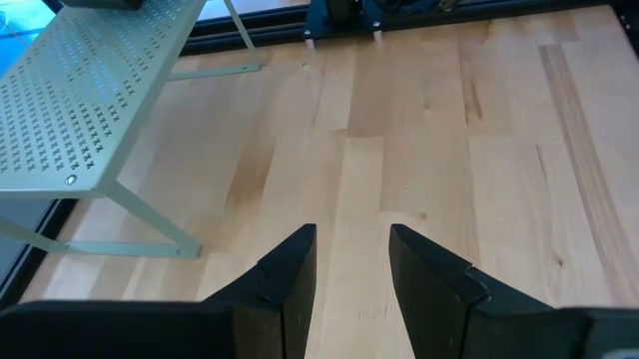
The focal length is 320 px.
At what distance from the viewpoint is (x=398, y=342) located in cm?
27.5

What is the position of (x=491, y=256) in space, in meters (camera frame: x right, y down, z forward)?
(0.154, 0.068, 0.293)

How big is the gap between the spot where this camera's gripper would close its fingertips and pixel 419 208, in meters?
0.242

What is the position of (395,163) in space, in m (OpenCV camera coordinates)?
(0.083, -0.022, 0.368)

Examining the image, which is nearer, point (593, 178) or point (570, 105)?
point (593, 178)

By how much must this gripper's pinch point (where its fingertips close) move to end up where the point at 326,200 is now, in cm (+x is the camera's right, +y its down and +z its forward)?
(-0.5, 0.2, 25.5)

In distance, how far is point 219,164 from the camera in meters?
0.432

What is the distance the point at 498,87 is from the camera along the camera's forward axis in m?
0.389

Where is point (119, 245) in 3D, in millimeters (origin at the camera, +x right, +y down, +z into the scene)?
(-252, 79, 398)

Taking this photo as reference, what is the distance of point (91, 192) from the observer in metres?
0.244

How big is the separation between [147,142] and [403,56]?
15.81 inches

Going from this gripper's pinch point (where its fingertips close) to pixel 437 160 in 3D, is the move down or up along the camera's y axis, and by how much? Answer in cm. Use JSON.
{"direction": "up", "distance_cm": 4.4}

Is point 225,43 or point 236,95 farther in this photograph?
point 225,43

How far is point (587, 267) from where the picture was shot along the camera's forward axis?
0.888 ft

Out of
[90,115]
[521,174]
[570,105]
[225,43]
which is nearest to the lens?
[90,115]

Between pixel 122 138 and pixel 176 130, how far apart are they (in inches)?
9.29

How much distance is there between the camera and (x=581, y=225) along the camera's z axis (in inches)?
11.38

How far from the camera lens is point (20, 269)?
15.63 inches

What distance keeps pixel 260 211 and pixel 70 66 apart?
261 mm

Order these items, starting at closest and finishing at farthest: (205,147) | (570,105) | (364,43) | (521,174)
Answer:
1. (521,174)
2. (570,105)
3. (205,147)
4. (364,43)

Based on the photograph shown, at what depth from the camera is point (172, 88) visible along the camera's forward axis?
1.797 ft

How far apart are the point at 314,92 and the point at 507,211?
0.290m

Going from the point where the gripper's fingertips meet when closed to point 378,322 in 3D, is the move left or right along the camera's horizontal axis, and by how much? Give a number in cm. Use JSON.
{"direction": "right", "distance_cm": 4.0}

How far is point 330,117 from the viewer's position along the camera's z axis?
1.405 feet

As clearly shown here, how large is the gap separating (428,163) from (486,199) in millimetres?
71

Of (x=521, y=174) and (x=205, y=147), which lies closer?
(x=521, y=174)

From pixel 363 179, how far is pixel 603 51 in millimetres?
327
